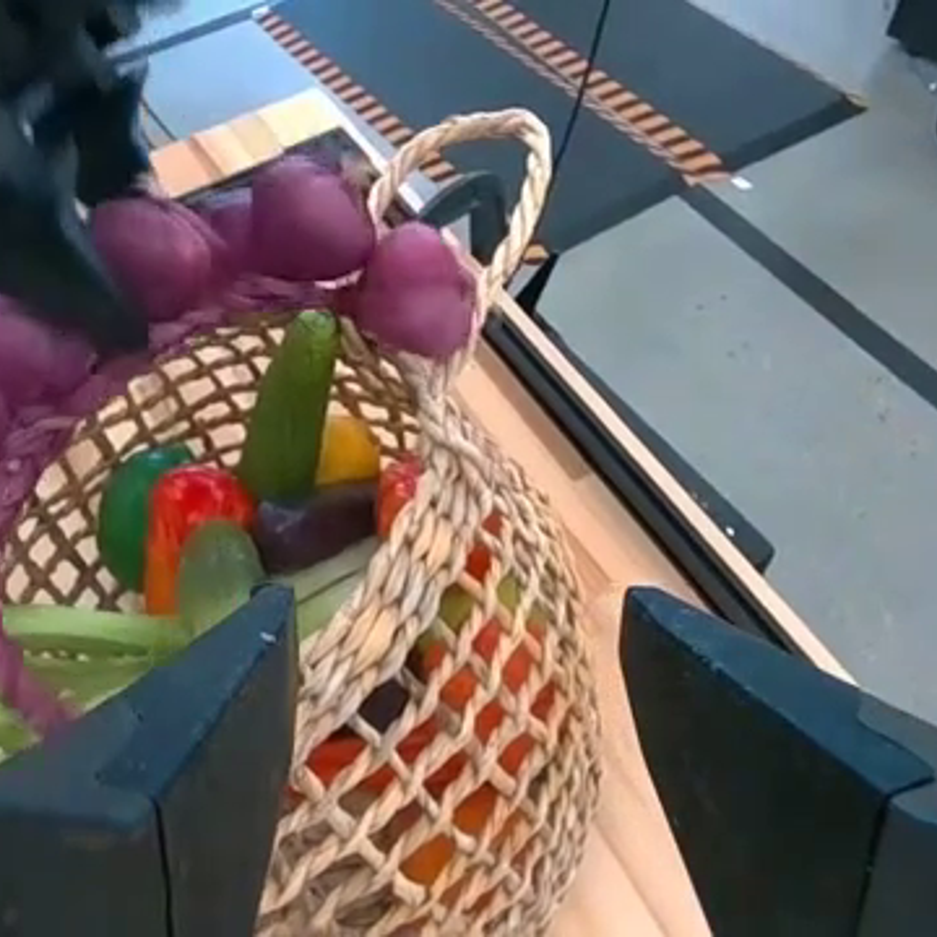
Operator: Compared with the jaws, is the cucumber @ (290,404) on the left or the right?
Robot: Left
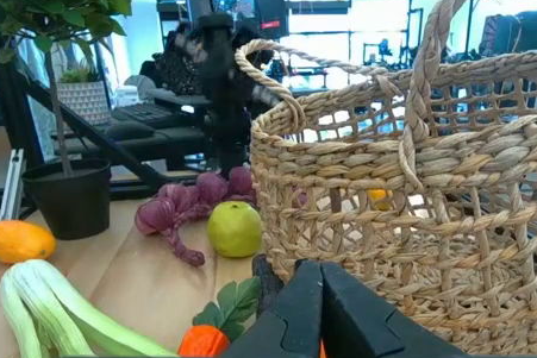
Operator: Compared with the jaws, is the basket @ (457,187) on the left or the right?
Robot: Right
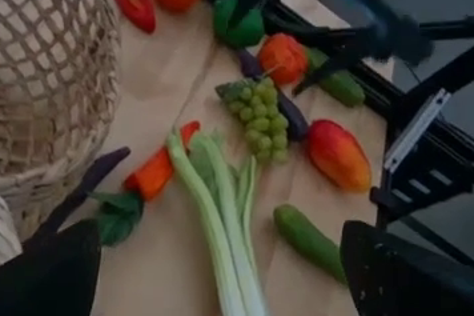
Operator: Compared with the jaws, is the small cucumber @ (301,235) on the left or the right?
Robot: Right
